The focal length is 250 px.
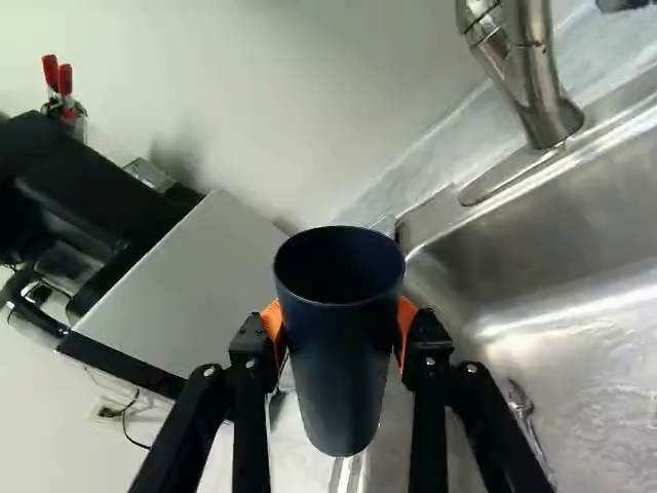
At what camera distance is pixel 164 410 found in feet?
2.81

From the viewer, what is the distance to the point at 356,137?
456 mm

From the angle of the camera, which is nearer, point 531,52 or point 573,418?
point 531,52

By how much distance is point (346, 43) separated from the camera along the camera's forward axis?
36.2 centimetres

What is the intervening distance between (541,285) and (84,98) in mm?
971

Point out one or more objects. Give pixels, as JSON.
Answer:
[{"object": "dark cup", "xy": [341, 349]}]

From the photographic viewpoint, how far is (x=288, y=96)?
43.3 cm

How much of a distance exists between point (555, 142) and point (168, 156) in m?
0.74

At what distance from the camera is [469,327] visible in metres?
0.43

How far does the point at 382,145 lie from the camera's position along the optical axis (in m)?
0.45

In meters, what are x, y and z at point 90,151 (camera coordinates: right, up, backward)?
(-0.448, 0.190, -0.435)

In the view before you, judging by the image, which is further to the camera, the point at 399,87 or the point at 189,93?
the point at 189,93

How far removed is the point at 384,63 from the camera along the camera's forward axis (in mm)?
368

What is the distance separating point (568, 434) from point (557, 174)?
31.6 centimetres

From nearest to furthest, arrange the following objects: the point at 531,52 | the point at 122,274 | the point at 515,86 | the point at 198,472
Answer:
1. the point at 198,472
2. the point at 531,52
3. the point at 515,86
4. the point at 122,274

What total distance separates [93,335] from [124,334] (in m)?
0.03

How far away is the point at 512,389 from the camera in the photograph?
1.162ft

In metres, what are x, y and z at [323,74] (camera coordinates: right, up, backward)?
(-0.022, 0.296, -0.398)
